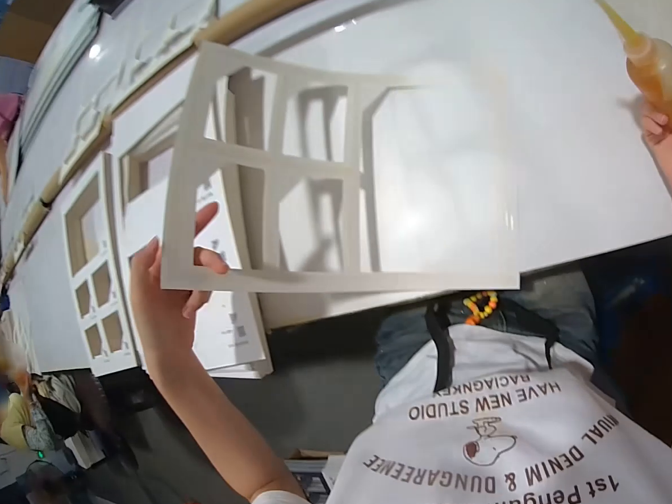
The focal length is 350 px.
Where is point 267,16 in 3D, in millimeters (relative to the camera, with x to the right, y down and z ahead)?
(-132, -355, 445)

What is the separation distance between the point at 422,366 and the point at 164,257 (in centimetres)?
32.0

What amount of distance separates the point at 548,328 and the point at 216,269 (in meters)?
0.36

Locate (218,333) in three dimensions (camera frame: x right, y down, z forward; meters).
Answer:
(-0.150, 0.098, 0.410)

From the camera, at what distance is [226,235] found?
39.3 centimetres

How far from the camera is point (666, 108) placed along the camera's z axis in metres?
0.18

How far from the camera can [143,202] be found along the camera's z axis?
501mm

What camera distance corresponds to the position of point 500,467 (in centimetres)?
20.5

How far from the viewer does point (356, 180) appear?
37.8 centimetres

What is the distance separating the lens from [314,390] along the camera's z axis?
140.4 cm

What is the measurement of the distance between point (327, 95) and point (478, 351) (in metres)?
0.38

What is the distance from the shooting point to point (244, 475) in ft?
1.06

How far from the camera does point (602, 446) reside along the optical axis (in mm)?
170

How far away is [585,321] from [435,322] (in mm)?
204

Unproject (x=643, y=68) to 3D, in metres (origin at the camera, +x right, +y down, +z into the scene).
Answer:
(0.239, -0.160, 0.172)

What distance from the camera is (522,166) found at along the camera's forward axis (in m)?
0.33

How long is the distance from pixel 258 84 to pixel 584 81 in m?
0.46
